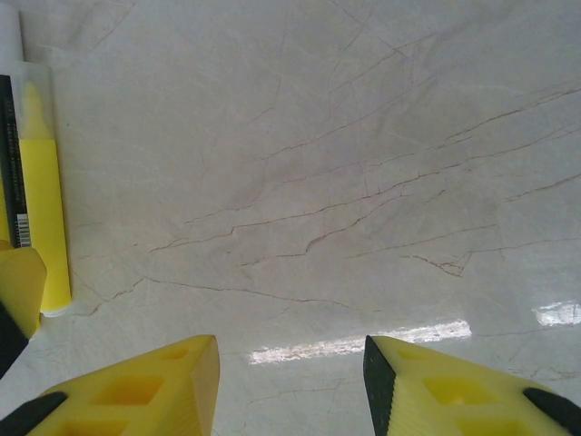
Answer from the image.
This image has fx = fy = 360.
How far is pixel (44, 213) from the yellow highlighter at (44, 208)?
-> 0.003 meters
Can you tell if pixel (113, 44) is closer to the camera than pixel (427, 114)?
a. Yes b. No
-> b
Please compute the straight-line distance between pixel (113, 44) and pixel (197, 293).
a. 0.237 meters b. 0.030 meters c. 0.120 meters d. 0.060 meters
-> c
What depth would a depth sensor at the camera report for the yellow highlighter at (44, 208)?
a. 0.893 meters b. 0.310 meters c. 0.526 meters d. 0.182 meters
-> d
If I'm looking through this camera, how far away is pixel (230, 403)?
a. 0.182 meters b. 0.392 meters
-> a
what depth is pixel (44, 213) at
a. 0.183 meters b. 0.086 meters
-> a
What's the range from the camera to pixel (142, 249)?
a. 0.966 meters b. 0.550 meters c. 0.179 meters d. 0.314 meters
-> c
